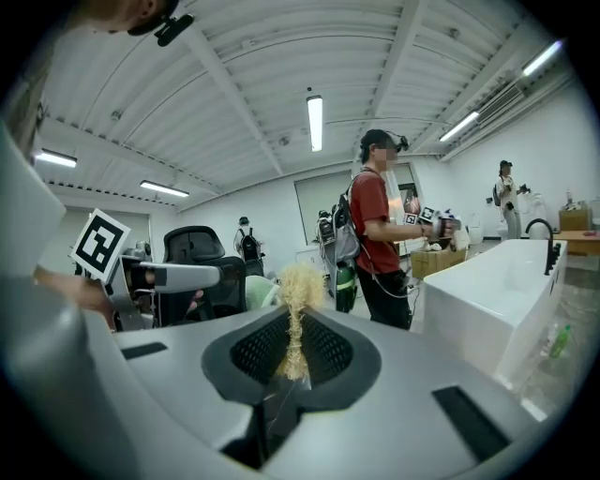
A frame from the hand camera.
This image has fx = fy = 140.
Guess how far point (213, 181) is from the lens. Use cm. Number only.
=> 317.6
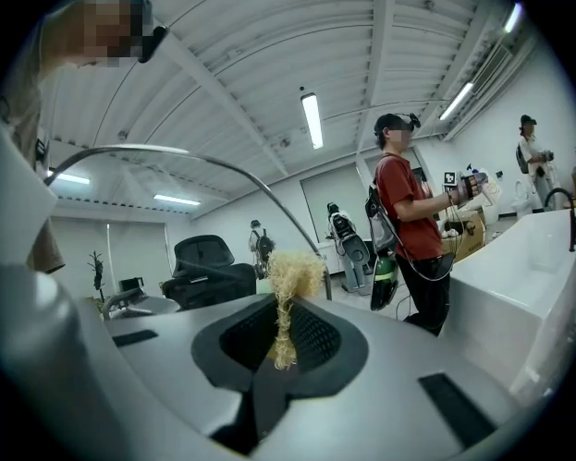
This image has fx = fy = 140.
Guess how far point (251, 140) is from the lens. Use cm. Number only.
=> 212.0
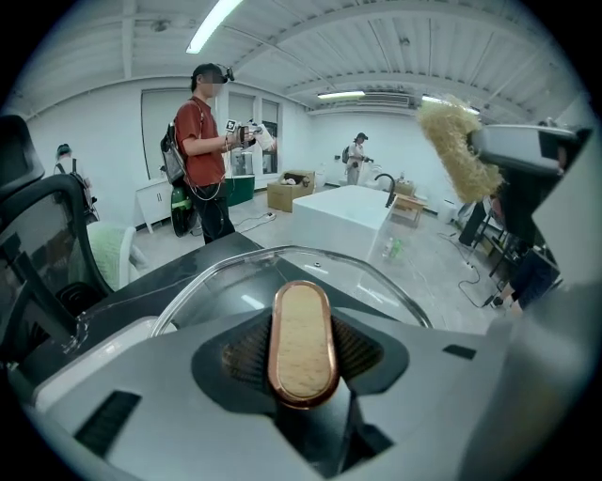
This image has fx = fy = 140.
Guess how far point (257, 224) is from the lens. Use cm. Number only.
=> 200.0
